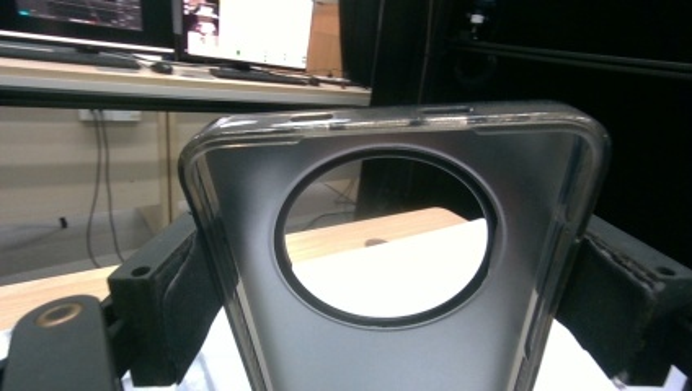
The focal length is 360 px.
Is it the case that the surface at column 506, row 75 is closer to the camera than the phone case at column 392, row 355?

no

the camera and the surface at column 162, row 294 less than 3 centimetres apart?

no

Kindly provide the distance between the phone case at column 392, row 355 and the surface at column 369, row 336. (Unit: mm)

9 millimetres

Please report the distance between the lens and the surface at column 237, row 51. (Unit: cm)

172.2 centimetres

